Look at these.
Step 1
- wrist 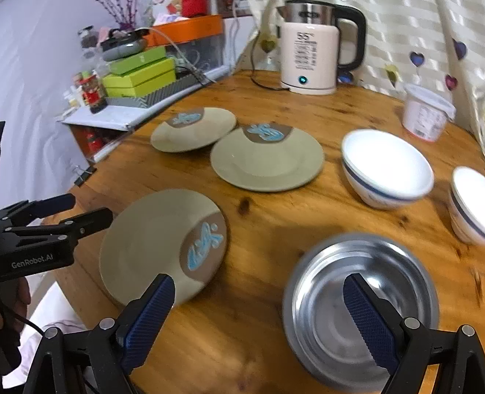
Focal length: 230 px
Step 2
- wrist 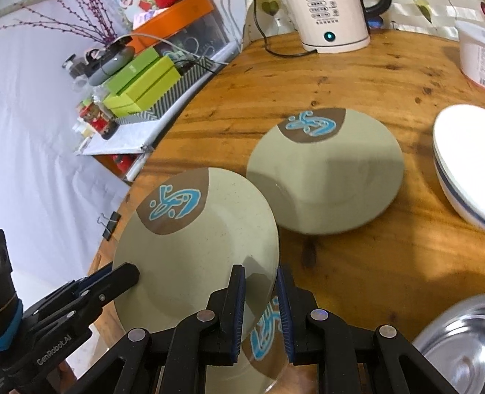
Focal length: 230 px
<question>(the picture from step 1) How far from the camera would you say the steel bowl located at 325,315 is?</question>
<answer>15.8 centimeters.</answer>
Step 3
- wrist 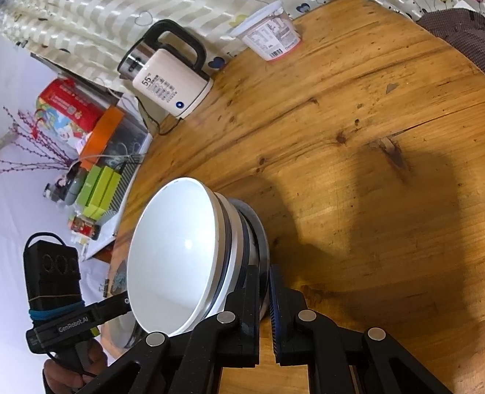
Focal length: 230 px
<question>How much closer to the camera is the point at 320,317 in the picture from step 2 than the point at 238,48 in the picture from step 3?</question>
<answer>47.0 centimeters.</answer>
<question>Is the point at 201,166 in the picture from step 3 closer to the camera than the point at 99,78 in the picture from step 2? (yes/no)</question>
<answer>Yes.</answer>
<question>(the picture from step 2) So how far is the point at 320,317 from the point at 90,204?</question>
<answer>120.5 centimeters.</answer>
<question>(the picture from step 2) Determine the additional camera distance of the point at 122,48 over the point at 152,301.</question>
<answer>28.3 centimeters.</answer>
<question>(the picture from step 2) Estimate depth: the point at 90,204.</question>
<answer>96.4 centimeters.</answer>
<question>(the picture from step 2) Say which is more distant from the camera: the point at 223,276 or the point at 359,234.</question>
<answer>The point at 359,234.</answer>
